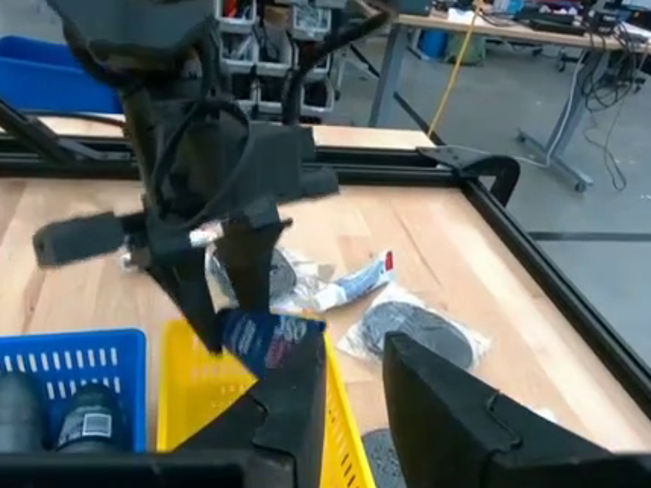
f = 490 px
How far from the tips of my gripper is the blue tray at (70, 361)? 26.7 centimetres
